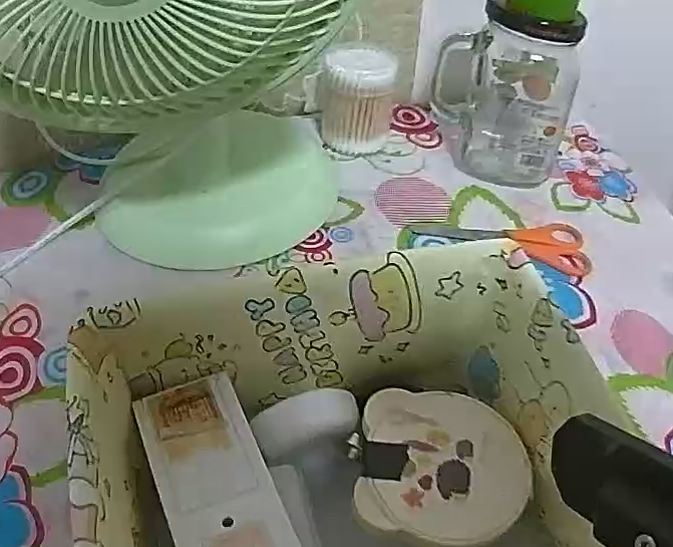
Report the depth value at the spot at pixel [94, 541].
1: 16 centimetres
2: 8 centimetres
1
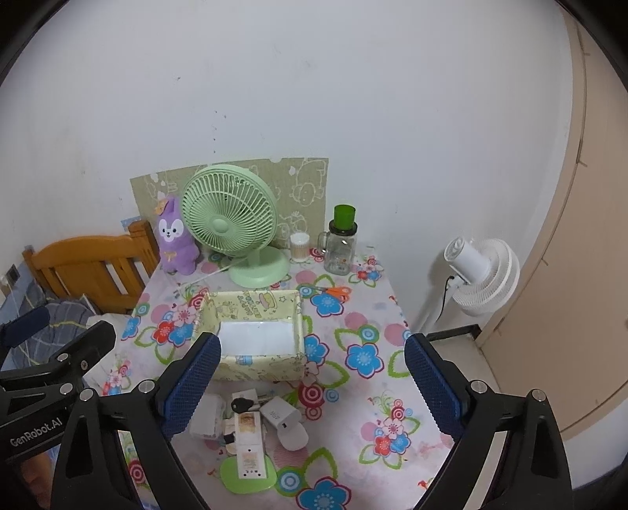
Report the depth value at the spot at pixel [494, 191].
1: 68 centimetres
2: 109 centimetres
1
